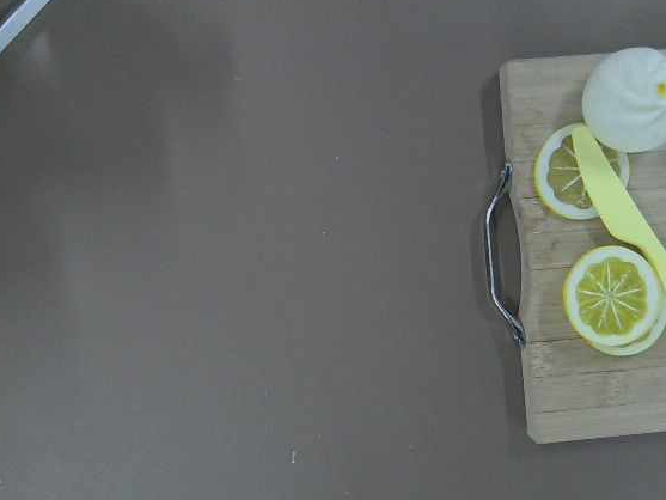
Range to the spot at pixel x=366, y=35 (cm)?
It's 35.0 cm away.
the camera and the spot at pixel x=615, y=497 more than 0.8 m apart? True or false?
false
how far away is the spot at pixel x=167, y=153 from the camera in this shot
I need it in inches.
That's 13.9 in.
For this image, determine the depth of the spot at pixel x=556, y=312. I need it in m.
Around 0.338 m.
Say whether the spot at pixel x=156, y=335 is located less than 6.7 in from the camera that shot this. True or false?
false
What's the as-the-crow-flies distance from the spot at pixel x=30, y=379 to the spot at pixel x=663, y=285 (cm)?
Roughly 39.6 cm.
